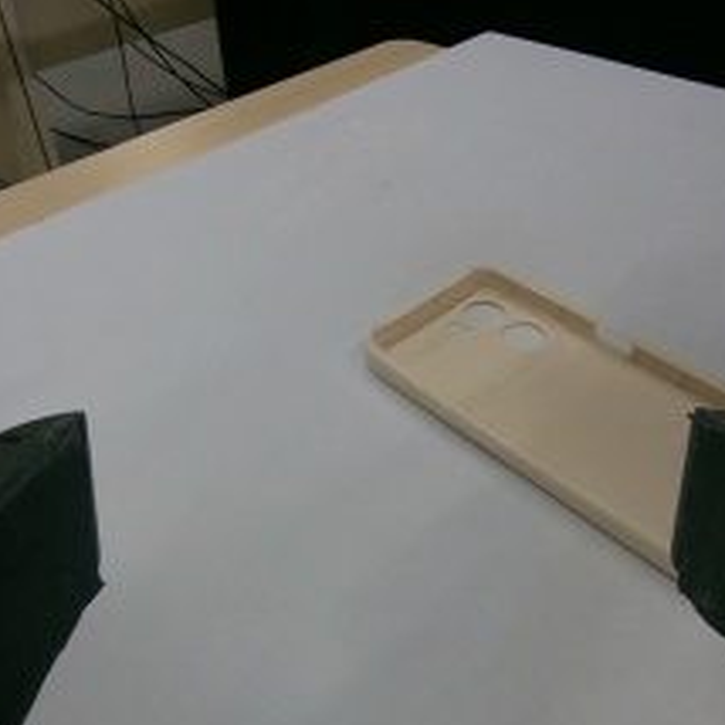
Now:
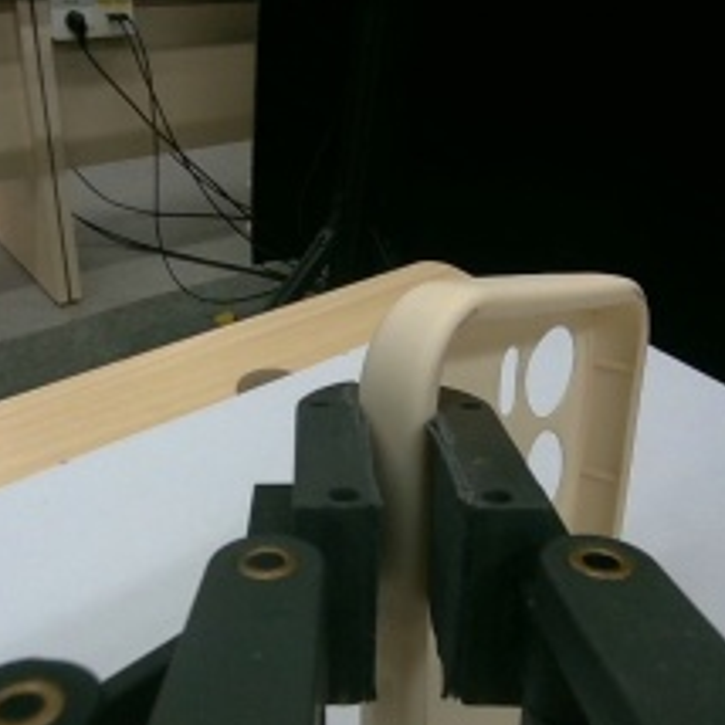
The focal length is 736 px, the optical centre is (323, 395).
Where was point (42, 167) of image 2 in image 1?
[7, 72]
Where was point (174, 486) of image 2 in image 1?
[148, 223]
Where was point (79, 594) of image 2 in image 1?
[65, 308]
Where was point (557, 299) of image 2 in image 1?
moved
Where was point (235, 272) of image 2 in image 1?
hidden
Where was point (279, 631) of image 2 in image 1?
on the gripper
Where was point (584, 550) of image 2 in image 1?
on the gripper
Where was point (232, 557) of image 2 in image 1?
on the gripper
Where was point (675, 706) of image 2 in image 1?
on the gripper
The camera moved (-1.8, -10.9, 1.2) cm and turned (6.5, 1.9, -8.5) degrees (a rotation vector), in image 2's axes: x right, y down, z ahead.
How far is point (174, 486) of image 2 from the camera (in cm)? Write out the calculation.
Same point in image 1: (148, 223)
Lens distortion: small
Corrected for the turn = (148, 223) rotated by (-6.5, -1.9, 8.5) degrees = (147, 283)
Disparity in y = 283 - 486 = -203 px
Pixels from centre = 283 - 395 = -112 px
Depth = (focal length * move down - pixels from centre * move ahead) / disparity = (736 * (-10.9) - (-112) * 1.2) / (-203) = (-8022.4 - (-134.4)) / (-203) = -7888 / (-203) = 38.9 cm
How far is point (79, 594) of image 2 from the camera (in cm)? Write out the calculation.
Same point in image 1: (65, 308)
Lens distortion: small
Corrected for the turn = (65, 308) rotated by (-6.5, -1.9, 8.5) degrees = (50, 352)
Disparity in y = 352 - 594 = -242 px
Pixels from centre = 352 - 395 = -43 px
Depth = (focal length * move down - pixels from centre * move ahead) / disparity = (736 * (-10.9) - (-43) * 1.2) / (-242) = (-8022.4 - (-51.6)) / (-242) = -7970.8 / (-242) = 32.9 cm
